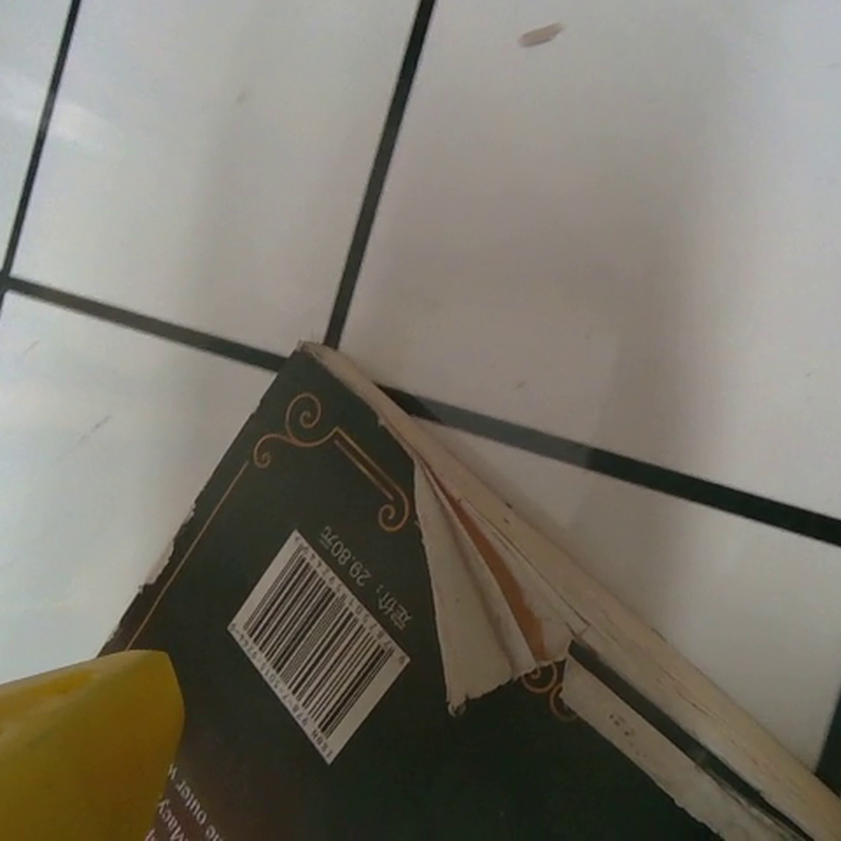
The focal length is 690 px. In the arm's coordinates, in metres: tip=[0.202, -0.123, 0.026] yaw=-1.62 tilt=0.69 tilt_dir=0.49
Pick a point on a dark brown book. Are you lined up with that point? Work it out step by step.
Dark brown book: at (468, 771)
Spot straight below the gripper: (535, 671)
Offset right in the picture: about -0.010 m
Offset up in the picture: about -0.015 m
Picture right, in the arm's axes = (cos(yaw), sin(yaw)) = (cos(-1.62), sin(-1.62)) = (-0.049, -0.999)
Picture up, in the arm's axes = (-sin(yaw), cos(yaw)) = (0.999, -0.049)
Move = offset right * picture right + offset up * picture up = -0.010 * (-0.049, -0.999) + (-0.015) * (0.999, -0.049) = (-0.014, 0.011) m
Target = tip + move = (0.202, -0.123) + (-0.014, 0.011) = (0.188, -0.112) m
Distance to move = sqrt((-0.014)^2 + 0.011^2) = 0.018 m
Lined up (within 0.02 m)? 0.018 < 0.02, so yes
